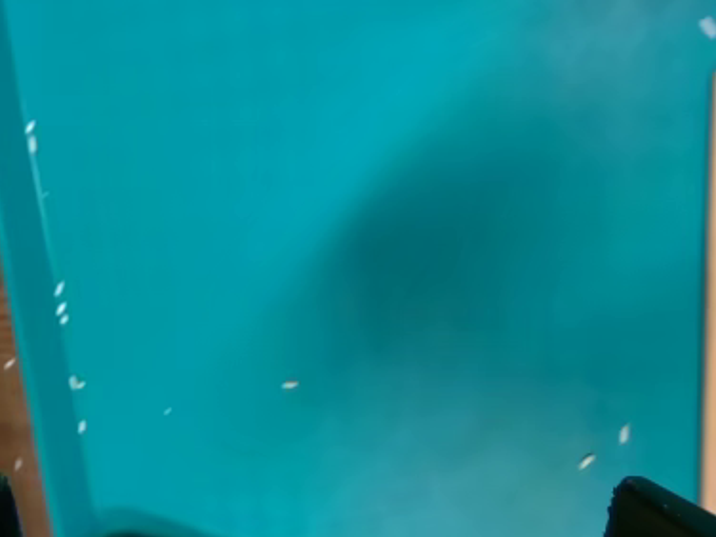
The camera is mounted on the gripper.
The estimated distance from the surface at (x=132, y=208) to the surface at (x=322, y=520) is 6 inches.
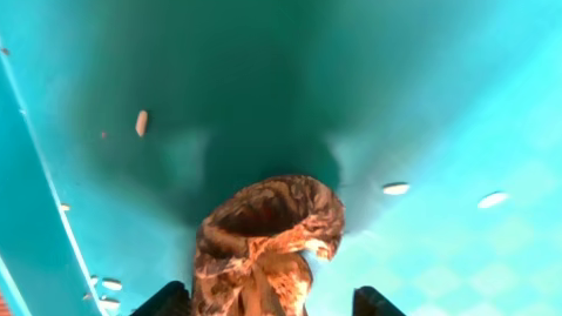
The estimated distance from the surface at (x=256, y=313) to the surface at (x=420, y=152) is 2 inches.
